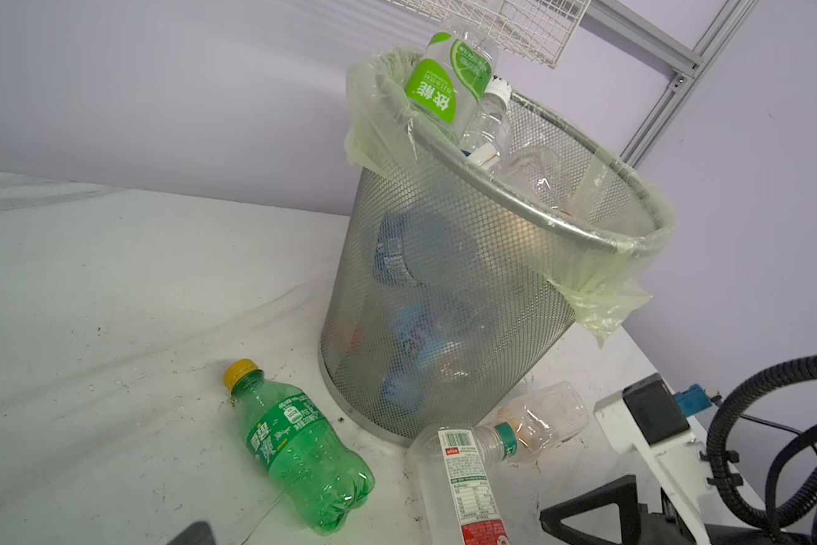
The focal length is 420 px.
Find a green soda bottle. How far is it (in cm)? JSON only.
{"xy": [325, 477], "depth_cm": 32.6}
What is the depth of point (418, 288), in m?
0.32
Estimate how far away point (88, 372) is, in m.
0.36
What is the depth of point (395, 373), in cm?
37.9
